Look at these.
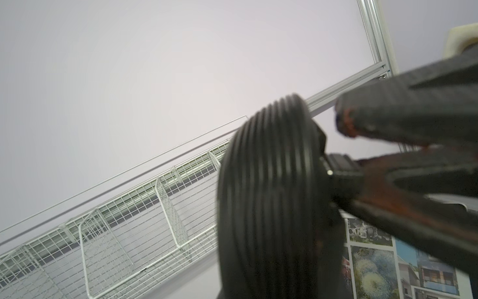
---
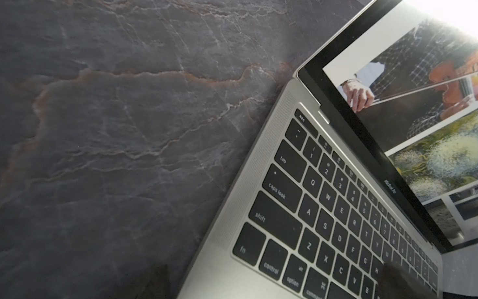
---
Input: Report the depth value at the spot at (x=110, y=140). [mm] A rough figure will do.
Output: 104
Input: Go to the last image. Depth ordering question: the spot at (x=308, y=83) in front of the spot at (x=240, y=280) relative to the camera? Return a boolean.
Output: False
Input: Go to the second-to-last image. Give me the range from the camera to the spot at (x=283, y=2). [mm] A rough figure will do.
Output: 544
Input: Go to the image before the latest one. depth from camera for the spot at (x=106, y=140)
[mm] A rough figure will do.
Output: 466
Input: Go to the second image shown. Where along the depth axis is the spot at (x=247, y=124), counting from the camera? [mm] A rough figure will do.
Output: 142
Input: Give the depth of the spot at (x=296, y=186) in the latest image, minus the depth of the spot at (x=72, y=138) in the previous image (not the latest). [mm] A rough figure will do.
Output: -309
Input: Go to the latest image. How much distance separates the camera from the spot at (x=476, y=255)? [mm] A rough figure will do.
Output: 379
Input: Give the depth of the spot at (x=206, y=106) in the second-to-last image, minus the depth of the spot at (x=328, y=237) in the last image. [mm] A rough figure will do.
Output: 354
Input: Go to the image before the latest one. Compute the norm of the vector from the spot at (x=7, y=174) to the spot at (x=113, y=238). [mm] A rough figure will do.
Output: 198
